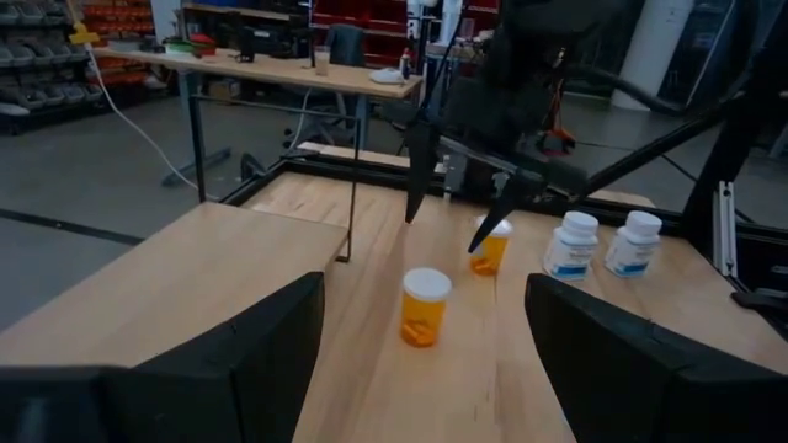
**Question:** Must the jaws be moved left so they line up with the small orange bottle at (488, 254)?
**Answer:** no

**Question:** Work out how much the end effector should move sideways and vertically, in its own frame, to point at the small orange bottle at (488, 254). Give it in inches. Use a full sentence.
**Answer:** The sideways and vertical offset from the gripper's axis to the small orange bottle at (488, 254) is 4.1 in right and 5.9 in down.

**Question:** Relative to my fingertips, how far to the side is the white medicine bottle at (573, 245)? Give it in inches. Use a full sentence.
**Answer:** The left-right offset of the white medicine bottle at (573, 245) with respect to the end effector is 8.3 in right.

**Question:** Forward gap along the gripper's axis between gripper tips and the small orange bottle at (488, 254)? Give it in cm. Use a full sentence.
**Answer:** In the gripper's forward direction, the gap from the tips to the small orange bottle at (488, 254) measures 36.5 cm.

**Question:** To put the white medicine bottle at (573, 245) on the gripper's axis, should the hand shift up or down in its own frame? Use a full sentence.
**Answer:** For pointing at the white medicine bottle at (573, 245), the required vertical shift in the gripper frame is down.

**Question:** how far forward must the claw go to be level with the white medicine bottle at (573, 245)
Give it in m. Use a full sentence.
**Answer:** The gripper's remaining advance to be level with the white medicine bottle at (573, 245) is 0.365 m.

